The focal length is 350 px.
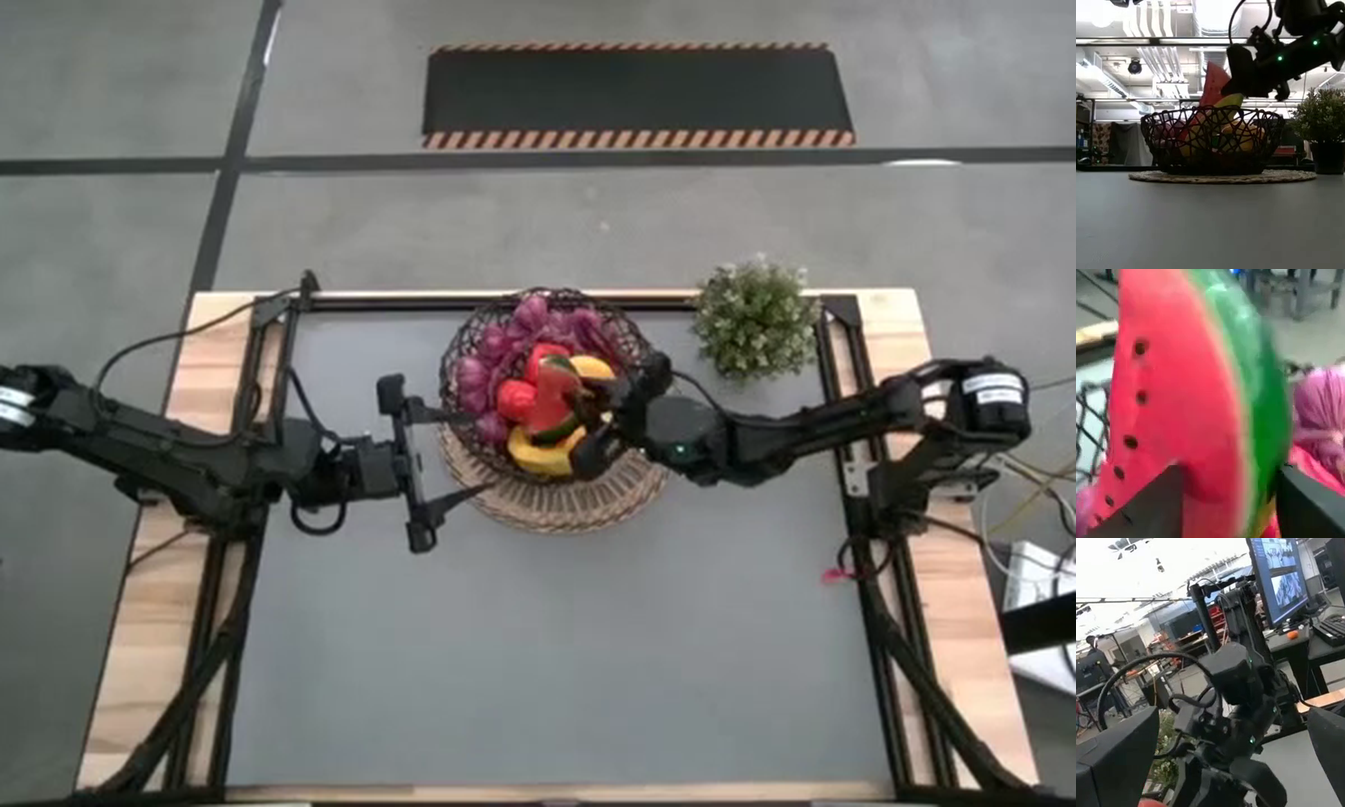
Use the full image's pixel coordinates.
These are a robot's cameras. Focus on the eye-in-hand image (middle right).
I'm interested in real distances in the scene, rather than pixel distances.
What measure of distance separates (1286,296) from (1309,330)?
0.89m

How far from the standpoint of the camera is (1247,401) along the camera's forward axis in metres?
0.09

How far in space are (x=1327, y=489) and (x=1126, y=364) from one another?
0.06 m

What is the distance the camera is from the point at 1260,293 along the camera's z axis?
12.306 feet

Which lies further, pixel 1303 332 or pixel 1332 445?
pixel 1303 332

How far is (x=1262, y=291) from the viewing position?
148.30 inches

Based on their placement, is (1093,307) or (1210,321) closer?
(1210,321)

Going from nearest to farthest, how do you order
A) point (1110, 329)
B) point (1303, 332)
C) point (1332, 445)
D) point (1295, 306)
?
point (1332, 445), point (1110, 329), point (1303, 332), point (1295, 306)

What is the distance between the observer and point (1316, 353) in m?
2.55

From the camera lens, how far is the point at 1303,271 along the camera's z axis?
10.064ft

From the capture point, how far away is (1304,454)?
22.8 centimetres

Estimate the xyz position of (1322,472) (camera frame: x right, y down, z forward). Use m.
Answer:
(0.069, 0.042, 0.217)

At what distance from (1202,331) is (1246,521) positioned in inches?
1.99

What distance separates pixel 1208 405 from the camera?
0.09 metres

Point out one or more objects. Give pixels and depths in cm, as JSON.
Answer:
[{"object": "watermelon slice", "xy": [1184, 437], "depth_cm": 9.5}]

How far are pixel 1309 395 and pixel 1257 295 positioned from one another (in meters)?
3.66

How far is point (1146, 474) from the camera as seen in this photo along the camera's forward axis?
0.348 ft

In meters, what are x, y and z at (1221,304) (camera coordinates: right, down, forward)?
(0.003, -0.023, 0.086)
